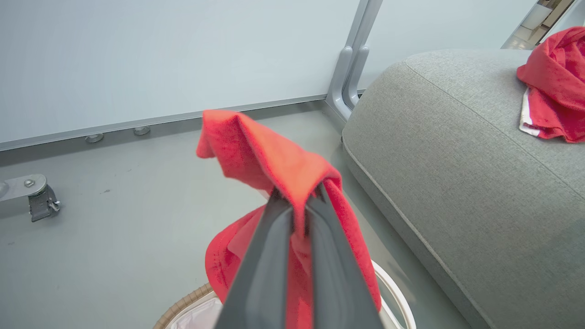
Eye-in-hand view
the held red garment seen at x=274, y=155 depth estimate: 0.085 meters
distant one of the surface at x=64, y=281, the surface at x=48, y=135: The surface at x=48, y=135
range to the surface at x=200, y=96: 0.529 meters
estimated 3D distance, the surface at x=502, y=72 to the held red garment seen at x=274, y=155: 0.485 meters
